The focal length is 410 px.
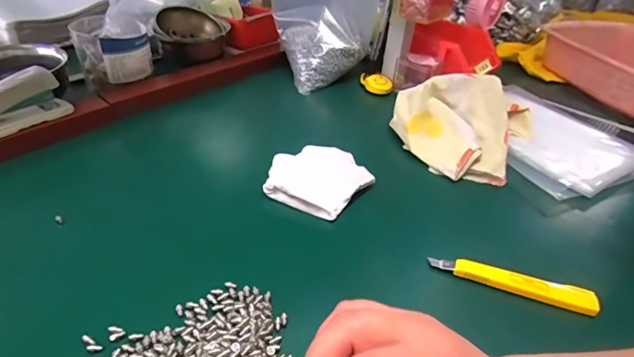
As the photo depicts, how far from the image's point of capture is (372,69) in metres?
0.712

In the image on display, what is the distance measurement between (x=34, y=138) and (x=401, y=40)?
519 millimetres

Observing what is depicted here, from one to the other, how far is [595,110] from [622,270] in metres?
0.328

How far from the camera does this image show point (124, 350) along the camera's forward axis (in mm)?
291

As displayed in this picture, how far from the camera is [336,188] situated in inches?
17.08

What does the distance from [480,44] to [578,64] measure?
0.163m

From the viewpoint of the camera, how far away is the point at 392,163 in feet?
1.750

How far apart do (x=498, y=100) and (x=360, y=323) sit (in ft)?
1.434

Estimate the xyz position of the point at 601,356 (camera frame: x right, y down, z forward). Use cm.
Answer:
(18.4, 11.5, 26.3)

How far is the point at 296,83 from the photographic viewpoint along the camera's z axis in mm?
661

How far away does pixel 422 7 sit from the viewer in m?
0.564

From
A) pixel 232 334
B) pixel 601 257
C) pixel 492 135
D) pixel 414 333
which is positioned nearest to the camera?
pixel 414 333

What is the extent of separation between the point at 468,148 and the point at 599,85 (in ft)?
1.151

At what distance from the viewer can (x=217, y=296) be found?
0.332 meters

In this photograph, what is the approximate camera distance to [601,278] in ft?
1.300

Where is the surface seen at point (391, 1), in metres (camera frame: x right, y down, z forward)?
(0.112, -0.267, 0.617)

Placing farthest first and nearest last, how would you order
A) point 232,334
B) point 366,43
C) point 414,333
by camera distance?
point 366,43 → point 232,334 → point 414,333

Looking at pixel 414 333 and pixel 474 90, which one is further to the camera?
pixel 474 90

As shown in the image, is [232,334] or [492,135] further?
[492,135]

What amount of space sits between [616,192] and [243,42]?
588mm

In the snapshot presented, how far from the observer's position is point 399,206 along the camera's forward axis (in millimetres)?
536

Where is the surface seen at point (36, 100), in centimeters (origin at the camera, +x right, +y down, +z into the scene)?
(-32.9, -9.1, 47.8)

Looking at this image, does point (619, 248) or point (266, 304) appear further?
point (619, 248)
